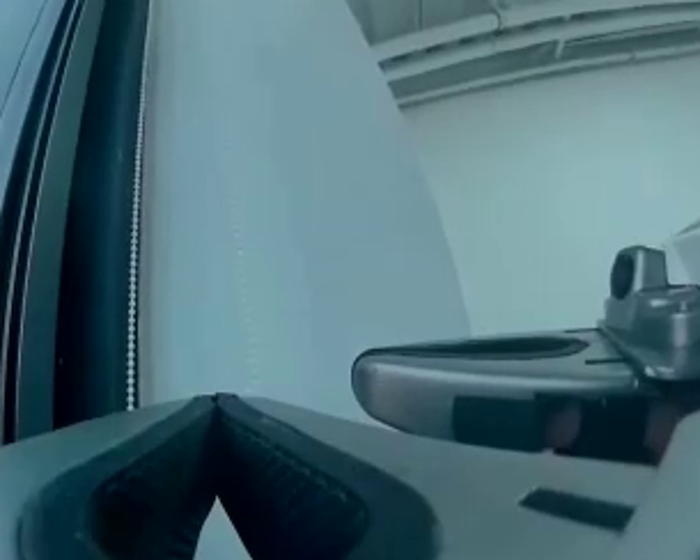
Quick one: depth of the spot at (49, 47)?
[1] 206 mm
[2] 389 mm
[1]
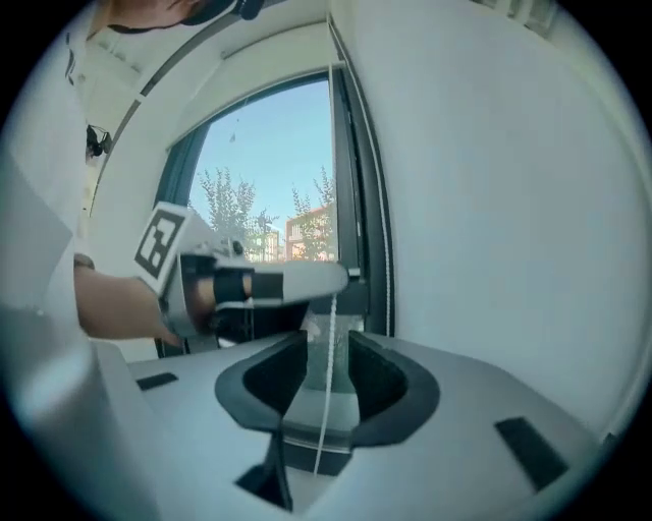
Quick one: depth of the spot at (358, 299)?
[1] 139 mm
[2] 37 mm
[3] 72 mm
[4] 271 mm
[4]
